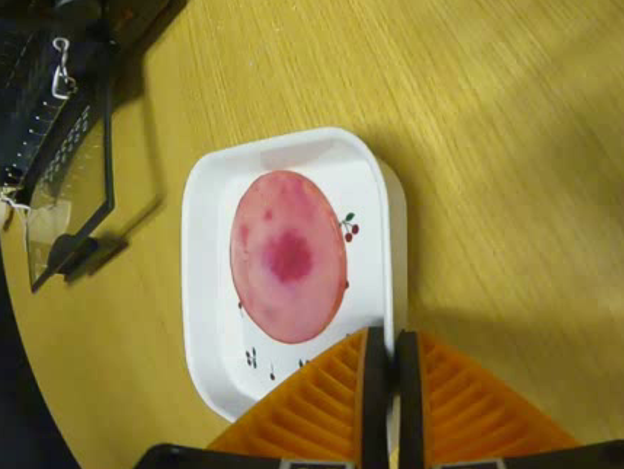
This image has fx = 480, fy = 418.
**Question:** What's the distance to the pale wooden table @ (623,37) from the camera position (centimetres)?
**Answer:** 13 cm.

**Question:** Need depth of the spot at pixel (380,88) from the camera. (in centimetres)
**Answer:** 20 cm.

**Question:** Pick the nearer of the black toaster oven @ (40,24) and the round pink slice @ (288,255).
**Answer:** The round pink slice.

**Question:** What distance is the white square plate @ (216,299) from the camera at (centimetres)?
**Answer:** 24 cm.

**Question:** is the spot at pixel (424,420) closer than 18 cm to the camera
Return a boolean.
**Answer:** True

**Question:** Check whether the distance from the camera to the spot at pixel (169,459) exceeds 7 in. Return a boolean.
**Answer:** False

